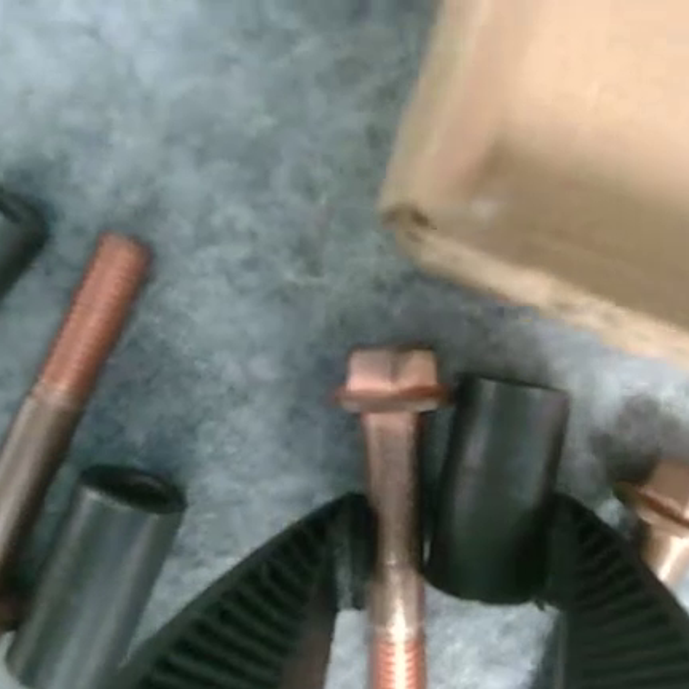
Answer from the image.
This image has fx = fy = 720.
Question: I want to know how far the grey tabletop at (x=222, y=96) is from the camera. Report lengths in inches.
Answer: 4.8 inches.

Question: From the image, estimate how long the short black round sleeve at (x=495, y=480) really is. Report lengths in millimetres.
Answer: 35 millimetres.

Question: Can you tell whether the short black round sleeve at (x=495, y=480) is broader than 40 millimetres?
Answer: No.

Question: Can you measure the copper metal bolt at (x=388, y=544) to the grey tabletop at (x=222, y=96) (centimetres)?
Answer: 8.0 centimetres.

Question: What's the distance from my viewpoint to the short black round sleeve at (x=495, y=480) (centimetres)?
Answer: 11.0 centimetres.

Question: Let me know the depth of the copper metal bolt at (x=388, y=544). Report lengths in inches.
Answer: 4.6 inches.

